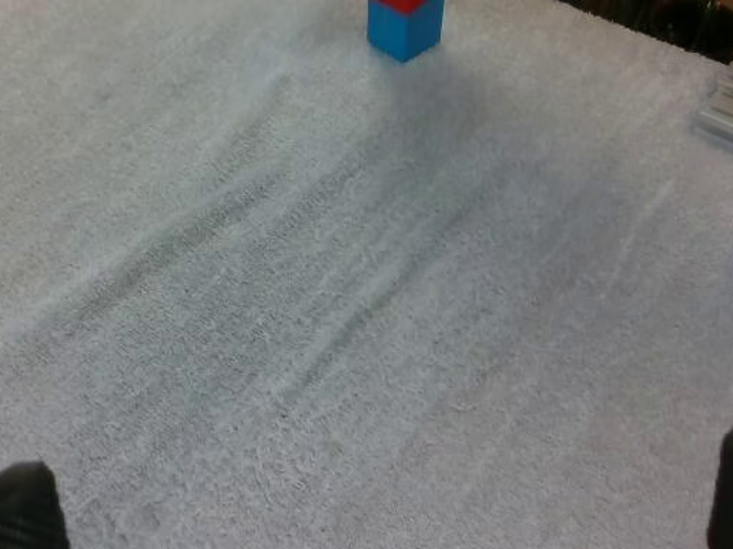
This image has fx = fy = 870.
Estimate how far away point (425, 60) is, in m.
0.634
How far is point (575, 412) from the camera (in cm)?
45.4
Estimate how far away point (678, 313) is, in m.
0.494
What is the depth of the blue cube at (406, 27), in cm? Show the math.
Actual size ~ 5.3 cm
Endpoints: (368, 27), (441, 27)
Size in pixels = 441 - 368 = 73 px
Depth = focal length * actual size / size in pixels = 870 * 5.3 / 73 = 63.2 cm
